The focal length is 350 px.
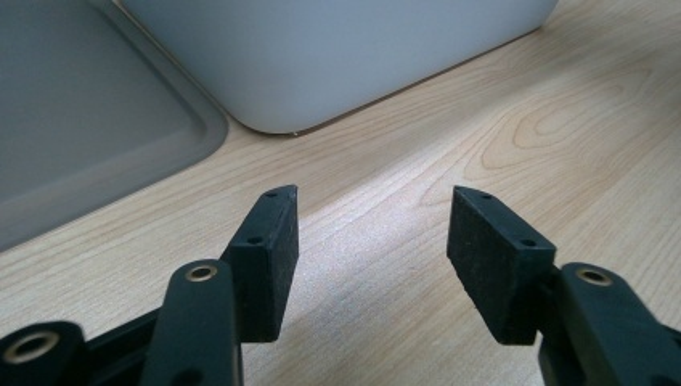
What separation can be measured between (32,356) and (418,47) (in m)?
0.196

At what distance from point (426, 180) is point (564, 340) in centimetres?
10.9

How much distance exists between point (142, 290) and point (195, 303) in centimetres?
7.7

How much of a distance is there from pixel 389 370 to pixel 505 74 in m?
0.216

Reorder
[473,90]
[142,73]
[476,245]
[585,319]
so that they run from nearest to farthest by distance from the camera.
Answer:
[585,319]
[476,245]
[142,73]
[473,90]

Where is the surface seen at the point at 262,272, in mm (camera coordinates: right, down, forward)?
(-15, 16, 70)

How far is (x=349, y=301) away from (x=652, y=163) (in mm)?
192

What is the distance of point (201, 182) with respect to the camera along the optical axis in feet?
0.500

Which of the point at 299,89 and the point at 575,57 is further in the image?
the point at 575,57

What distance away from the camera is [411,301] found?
126 millimetres

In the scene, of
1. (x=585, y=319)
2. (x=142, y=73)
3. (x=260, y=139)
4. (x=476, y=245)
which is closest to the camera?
(x=585, y=319)

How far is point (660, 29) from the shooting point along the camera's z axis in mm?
322

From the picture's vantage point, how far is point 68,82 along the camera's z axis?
0.605 ft

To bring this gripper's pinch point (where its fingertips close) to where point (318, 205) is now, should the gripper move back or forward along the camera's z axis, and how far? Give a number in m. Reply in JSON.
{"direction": "forward", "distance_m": 0.038}

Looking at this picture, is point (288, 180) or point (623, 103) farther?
point (623, 103)

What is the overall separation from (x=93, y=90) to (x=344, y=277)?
0.542 ft

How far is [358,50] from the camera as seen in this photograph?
162 millimetres

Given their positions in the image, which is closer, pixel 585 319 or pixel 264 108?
pixel 585 319

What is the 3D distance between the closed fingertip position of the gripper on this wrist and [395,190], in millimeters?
51

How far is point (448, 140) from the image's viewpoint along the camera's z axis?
0.616ft

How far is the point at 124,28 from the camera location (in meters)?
0.227

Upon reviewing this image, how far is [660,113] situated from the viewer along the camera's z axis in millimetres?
226

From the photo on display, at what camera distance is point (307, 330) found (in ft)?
0.379

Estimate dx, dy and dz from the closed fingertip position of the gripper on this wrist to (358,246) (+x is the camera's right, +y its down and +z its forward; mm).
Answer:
(-3, 15, 26)

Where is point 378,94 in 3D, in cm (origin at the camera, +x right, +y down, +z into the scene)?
(2.2, -5.6, 19.6)

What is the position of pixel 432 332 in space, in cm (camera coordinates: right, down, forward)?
(3.2, 4.8, 11.9)

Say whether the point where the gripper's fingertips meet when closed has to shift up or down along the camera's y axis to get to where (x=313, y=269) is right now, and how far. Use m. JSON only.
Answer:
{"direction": "down", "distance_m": 0.022}
